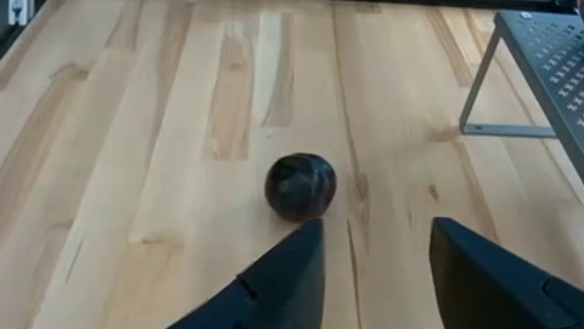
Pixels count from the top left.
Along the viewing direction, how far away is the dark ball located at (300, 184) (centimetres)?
36.4
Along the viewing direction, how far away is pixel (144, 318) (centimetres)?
33.9
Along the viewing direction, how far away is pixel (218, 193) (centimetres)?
42.3
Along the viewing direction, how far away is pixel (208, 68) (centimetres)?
55.7
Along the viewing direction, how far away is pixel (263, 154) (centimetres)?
45.9
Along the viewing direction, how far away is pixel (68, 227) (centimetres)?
39.3
